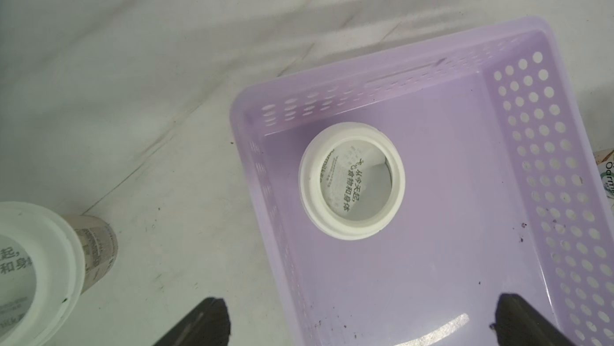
The yogurt cup seen at (8, 261), left or right of the fingertips, and how much, in cm? Answer: Left 17.2 centimetres.
How far left/right must the TCP travel to sit in line with the lilac basket seen at (504, 222), in cm? Answer: Right 15.5 centimetres.
Distance the end effector must still advance to draw level with the yogurt cup seen at (8, 261), in cm? Answer: 4.4 centimetres.
What's the distance from my viewpoint to the lilac basket seen at (504, 222), in cm? Answer: 30.2 centimetres.
